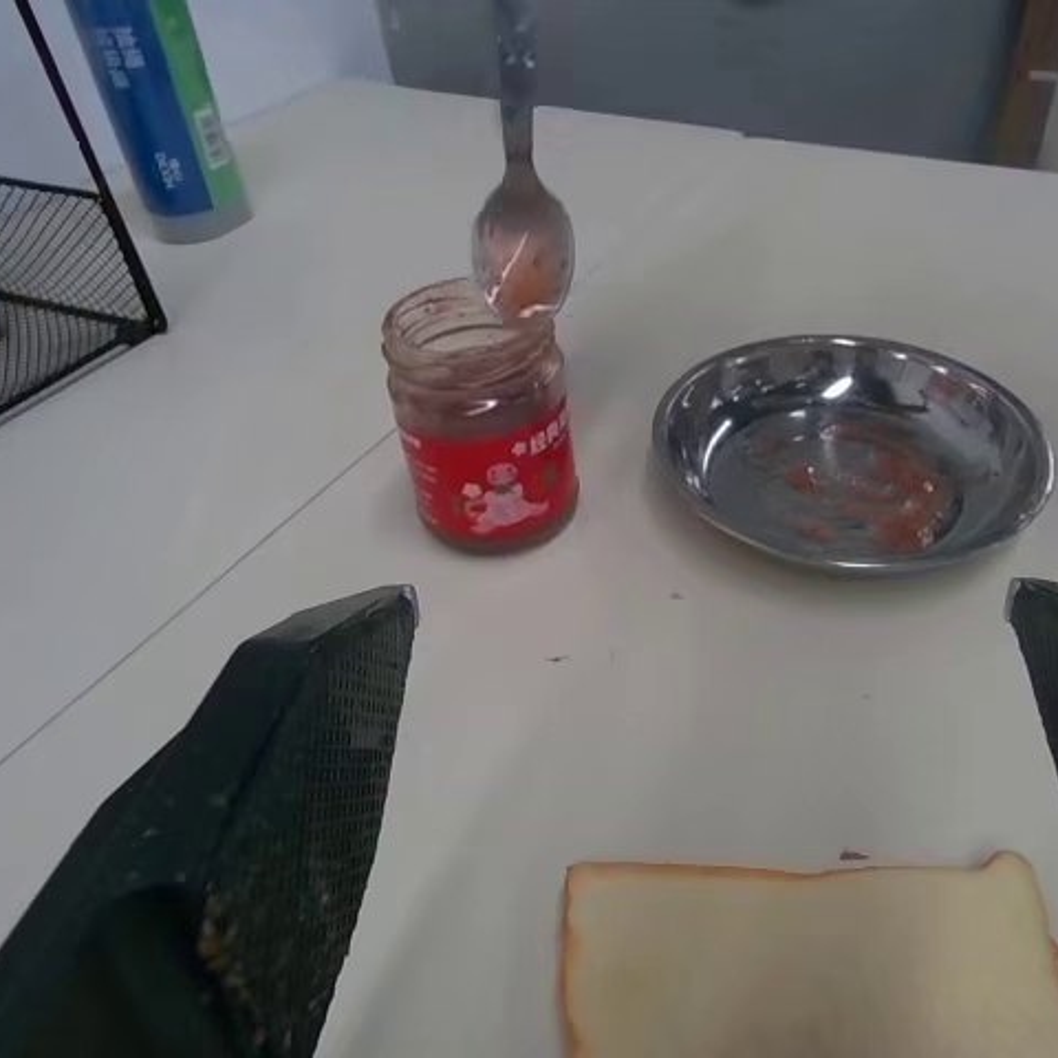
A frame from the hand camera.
How wide is the jam jar @ (474,380), so I know how far to open the claw? Use a full sentence. A grasp on the jam jar @ (474,380) requires a jaw opening of about 54 millimetres.
Please report the distance between the lens and the jam jar @ (474,380). Use a full sentence. The camera sees the jam jar @ (474,380) at a depth of 261 millimetres.
Depth estimate for the bread slice, please. Use a full sentence. The estimated depth of the bread slice from the camera is 189 millimetres.
How long is the jam jar @ (474,380) from one end to the other? Use a full sentence. The span of the jam jar @ (474,380) along its longest direction is 91 millimetres.
